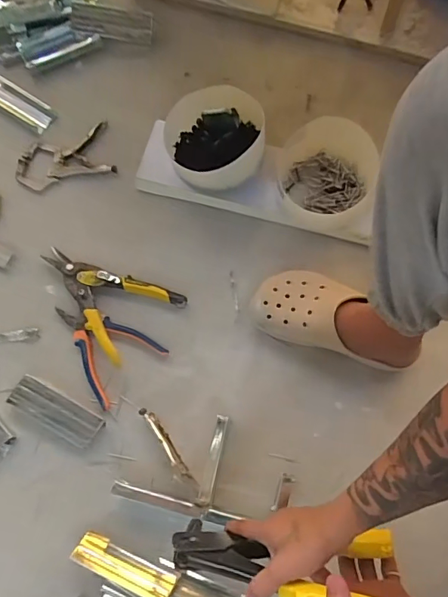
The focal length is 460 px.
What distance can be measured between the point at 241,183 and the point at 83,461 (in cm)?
48.0

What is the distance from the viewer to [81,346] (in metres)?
0.73

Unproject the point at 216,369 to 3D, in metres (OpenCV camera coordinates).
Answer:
(-0.007, 0.112, 0.704)

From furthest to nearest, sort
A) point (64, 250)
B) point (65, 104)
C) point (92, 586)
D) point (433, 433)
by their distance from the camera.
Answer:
point (65, 104), point (64, 250), point (92, 586), point (433, 433)

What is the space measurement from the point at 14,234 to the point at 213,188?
1.128ft

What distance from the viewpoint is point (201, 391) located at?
69.9cm

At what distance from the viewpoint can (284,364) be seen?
0.69 meters

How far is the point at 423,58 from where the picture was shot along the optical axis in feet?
2.71

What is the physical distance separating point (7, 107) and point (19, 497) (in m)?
0.66

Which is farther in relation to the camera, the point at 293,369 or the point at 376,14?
the point at 376,14

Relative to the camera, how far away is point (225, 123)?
29.87 inches

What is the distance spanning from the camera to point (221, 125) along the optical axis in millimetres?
758

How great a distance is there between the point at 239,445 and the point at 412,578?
302 mm

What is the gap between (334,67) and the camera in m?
0.85

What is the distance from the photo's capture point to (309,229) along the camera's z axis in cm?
75.6

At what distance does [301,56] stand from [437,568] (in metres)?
0.87

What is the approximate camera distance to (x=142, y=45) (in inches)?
34.53

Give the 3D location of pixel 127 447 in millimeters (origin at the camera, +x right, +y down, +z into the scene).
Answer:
(-139, 225, 691)

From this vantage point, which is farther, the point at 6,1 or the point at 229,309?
the point at 6,1

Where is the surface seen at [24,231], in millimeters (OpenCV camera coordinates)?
(-322, -105, 806)

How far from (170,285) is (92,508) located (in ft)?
1.14

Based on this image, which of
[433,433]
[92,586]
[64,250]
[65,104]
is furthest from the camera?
[65,104]

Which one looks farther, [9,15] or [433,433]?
[9,15]
